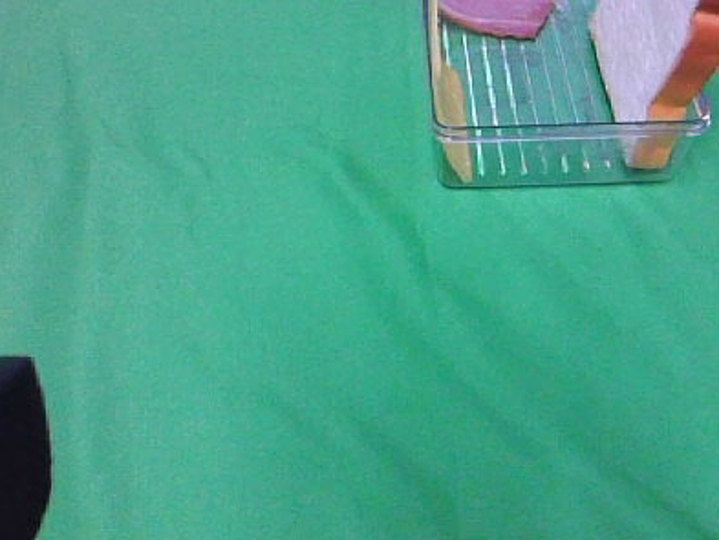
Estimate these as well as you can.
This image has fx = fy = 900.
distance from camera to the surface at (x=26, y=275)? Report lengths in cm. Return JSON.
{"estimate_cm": 43.6}

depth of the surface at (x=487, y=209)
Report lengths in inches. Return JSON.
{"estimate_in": 17.7}

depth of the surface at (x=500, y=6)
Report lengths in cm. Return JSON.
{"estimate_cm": 52.9}

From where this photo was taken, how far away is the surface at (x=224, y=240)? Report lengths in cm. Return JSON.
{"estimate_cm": 44.4}

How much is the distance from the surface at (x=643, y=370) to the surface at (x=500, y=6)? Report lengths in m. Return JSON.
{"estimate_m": 0.244}

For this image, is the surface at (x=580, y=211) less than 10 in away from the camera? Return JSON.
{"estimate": false}

